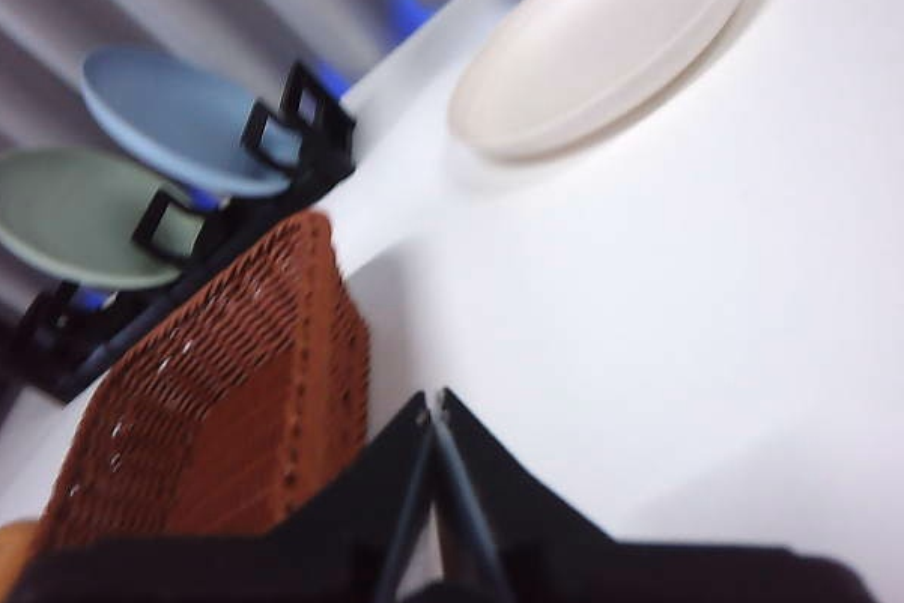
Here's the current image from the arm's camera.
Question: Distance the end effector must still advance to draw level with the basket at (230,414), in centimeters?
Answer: 25.4 cm.

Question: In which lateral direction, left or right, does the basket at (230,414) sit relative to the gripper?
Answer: Left.

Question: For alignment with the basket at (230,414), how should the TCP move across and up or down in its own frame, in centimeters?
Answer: 12.5 cm to the left and 15.6 cm down.

